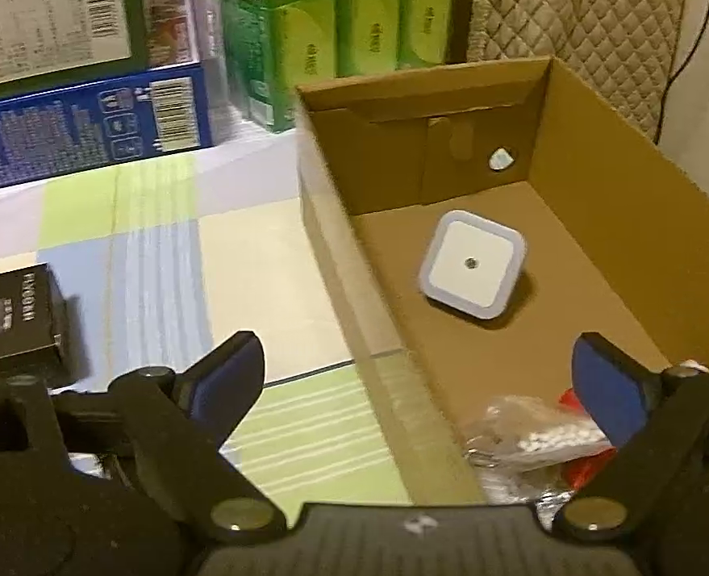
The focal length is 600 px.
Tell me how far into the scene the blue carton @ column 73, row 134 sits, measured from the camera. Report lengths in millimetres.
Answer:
498 mm
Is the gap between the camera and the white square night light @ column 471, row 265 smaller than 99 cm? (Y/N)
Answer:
Y
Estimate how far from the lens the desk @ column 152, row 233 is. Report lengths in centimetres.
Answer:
48.1 cm
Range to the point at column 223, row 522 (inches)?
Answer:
2.5 in
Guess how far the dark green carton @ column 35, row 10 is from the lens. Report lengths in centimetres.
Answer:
40.7 cm
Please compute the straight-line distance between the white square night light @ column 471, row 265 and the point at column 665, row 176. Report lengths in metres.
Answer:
0.145 m
